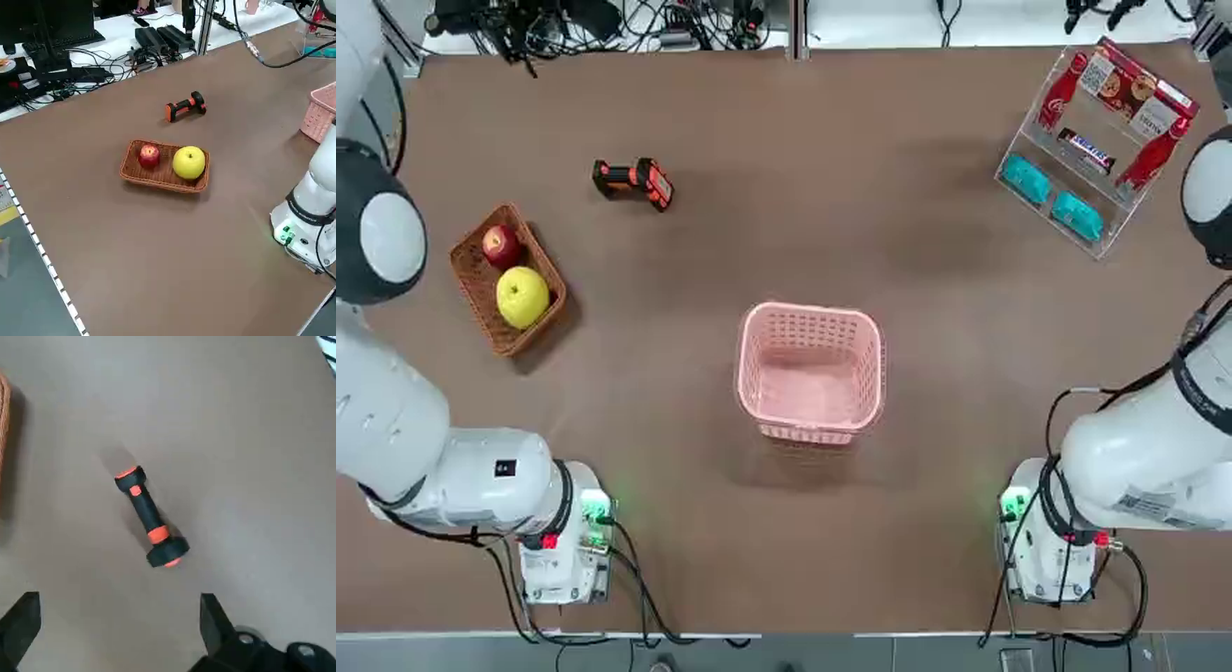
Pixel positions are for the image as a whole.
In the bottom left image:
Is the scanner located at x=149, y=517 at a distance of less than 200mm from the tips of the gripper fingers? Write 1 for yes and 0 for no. 0
